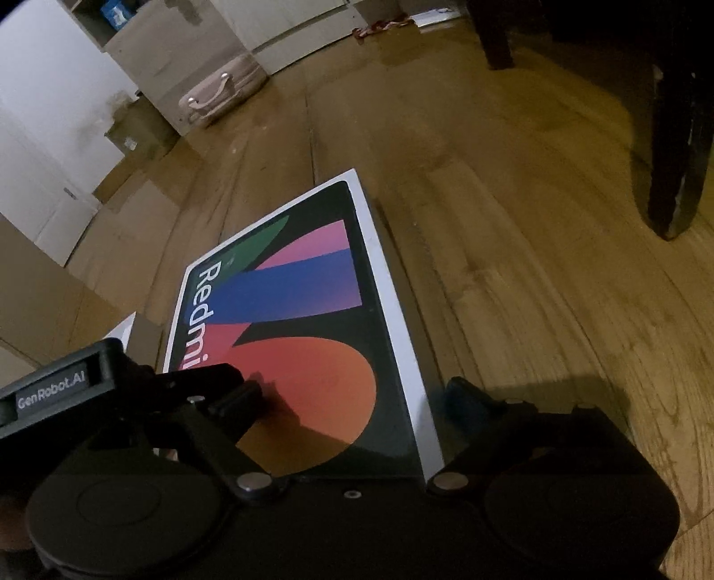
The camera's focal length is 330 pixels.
From the viewpoint of this photo, pixel (259, 193) is 38.1 cm away.
From the viewpoint of this photo, pixel (125, 163) is 134.0 cm away.
From the viewpoint of this photo, pixel (137, 174) is 124.8 cm away.
From the viewpoint of this photo, pixel (459, 143) is 26.1 cm away.
From the viewpoint of this photo, pixel (389, 383) is 12.3 cm away.
From the viewpoint of this photo, pixel (618, 420) is 10.6 cm away.
